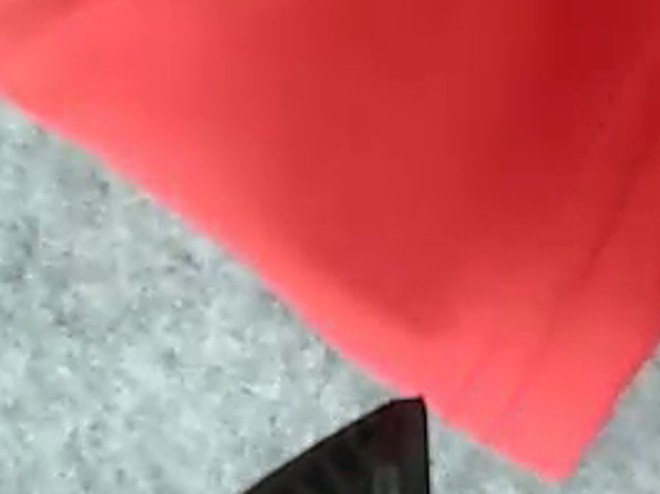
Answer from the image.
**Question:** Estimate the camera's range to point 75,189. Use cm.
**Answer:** 16.3cm

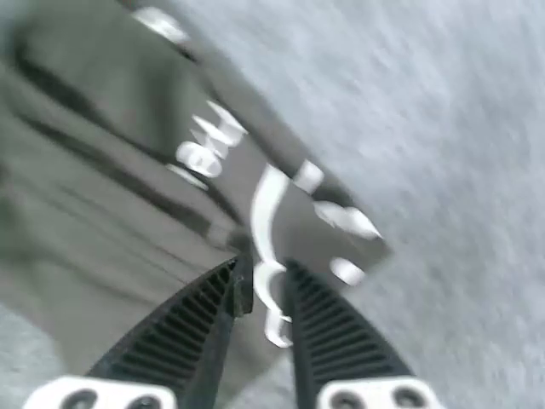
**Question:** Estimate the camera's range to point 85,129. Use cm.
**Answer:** 16.7cm

